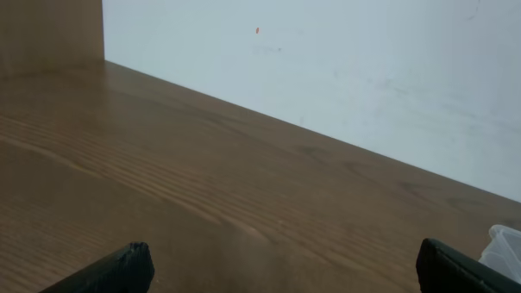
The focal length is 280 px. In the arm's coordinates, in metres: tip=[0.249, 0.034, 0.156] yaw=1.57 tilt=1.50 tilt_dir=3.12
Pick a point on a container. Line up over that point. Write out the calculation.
Container: pixel (506, 255)
Where the gripper would land: below the picture
Offset right in the picture ≈ 0.245 m
Offset up in the picture ≈ 0.112 m
Picture right, in the arm's axes = (cos(yaw), sin(yaw)) = (cos(1.57), sin(1.57)) = (0.001, 1.000)
Picture up, in the arm's axes = (-sin(yaw), cos(yaw)) = (-1.000, 0.001)
Move = offset right · picture right + offset up · picture up = 0.245 · (0.001, 1.000) + 0.112 · (-1.000, 0.001) = (-0.112, 0.245) m
Target = tip + move = (0.249, 0.034) + (-0.112, 0.245) = (0.137, 0.279) m
Distance to move = √((-0.112)² + 0.245²) = 0.269 m
Already lined up (within 0.02 m)? 0.269 ≥ 0.02, so no
